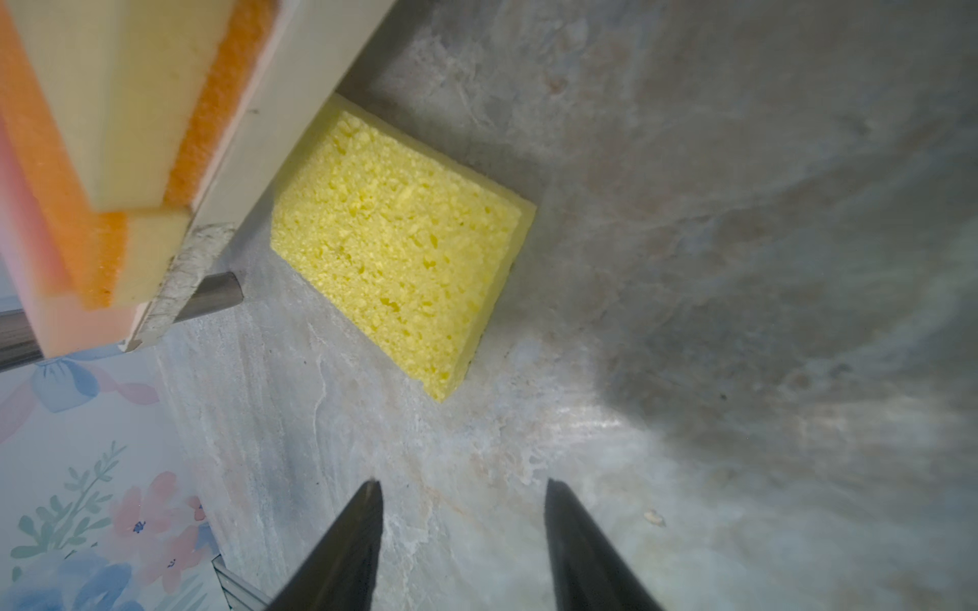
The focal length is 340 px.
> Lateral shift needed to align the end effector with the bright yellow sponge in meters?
Roughly 0.025 m left.
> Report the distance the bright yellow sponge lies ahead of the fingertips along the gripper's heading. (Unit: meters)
Looks like 0.061 m.
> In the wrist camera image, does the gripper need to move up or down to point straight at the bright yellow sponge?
Shift up, then it points at the bright yellow sponge.
